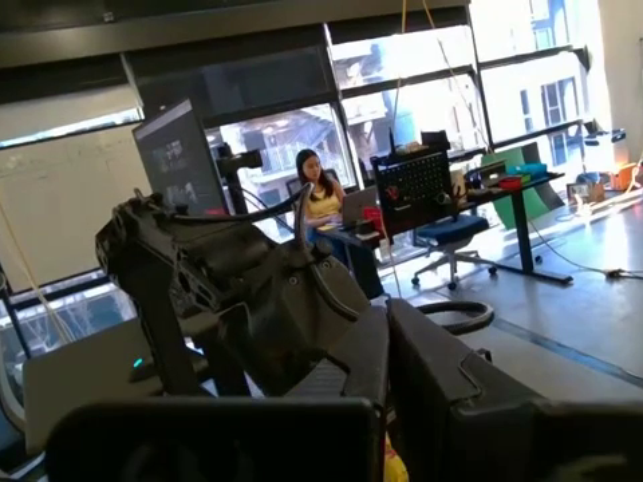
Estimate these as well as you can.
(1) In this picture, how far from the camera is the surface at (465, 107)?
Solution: 4.27m
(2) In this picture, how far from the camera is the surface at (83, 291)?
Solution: 3.17m
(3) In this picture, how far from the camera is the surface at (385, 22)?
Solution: 3.98m
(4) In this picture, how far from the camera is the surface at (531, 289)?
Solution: 3.13m
